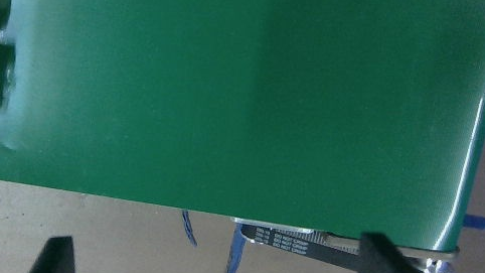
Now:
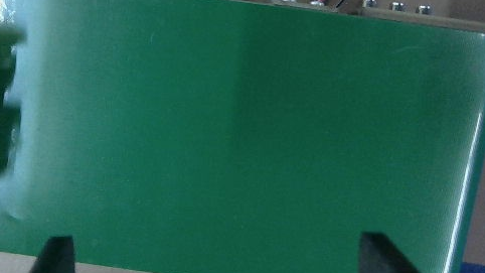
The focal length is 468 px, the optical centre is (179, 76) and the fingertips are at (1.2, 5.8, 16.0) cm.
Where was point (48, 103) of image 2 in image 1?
[41, 40]
